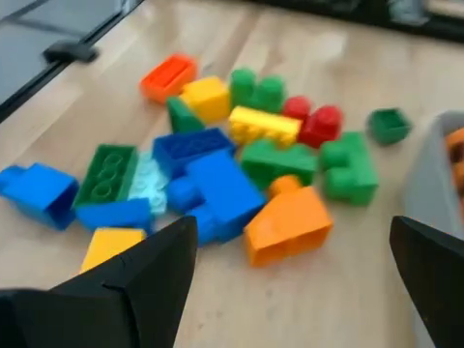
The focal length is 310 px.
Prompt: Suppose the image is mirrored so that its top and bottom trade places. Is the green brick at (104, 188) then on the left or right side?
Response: left

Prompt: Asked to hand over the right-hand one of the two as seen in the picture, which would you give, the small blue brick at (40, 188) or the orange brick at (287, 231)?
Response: the orange brick

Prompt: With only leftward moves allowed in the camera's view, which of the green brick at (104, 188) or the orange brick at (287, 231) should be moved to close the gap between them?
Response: the orange brick

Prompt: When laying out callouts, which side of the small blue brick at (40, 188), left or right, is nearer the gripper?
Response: right

